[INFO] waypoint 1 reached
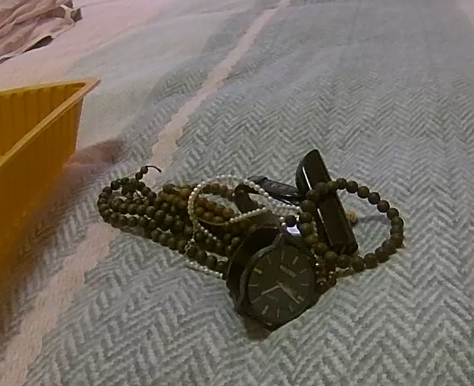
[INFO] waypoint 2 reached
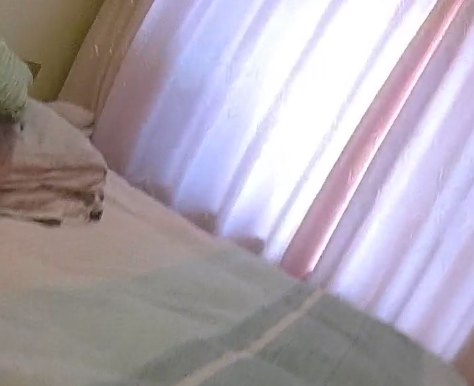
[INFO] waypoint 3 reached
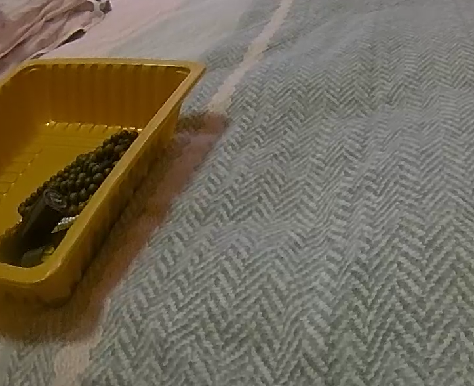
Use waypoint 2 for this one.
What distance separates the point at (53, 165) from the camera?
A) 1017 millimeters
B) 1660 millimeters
A)

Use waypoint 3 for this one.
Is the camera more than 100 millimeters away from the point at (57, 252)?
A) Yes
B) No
A)

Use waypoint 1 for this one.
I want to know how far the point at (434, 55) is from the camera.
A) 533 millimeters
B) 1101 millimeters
A)

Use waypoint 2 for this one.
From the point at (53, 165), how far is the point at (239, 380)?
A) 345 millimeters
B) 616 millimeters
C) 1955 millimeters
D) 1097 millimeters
B)

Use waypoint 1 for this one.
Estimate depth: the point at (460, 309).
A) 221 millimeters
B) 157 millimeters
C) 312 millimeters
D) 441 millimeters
A)

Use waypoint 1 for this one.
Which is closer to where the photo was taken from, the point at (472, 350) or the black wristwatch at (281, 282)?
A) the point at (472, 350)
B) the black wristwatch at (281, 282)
A)

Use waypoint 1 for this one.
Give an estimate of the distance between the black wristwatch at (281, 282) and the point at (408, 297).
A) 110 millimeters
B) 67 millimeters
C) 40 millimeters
B)

